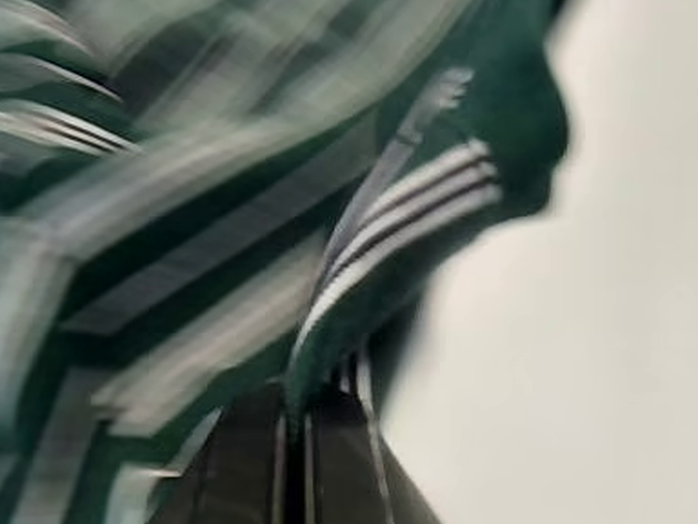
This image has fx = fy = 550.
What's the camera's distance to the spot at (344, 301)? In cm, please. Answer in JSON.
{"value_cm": 8.2}
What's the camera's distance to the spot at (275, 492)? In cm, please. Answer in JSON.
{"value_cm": 6.1}
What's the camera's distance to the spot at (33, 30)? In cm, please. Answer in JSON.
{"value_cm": 17.5}
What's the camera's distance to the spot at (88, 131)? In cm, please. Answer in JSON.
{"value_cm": 15.7}
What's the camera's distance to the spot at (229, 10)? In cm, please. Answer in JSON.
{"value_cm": 20.8}
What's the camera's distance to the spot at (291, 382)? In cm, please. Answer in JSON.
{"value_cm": 7.8}
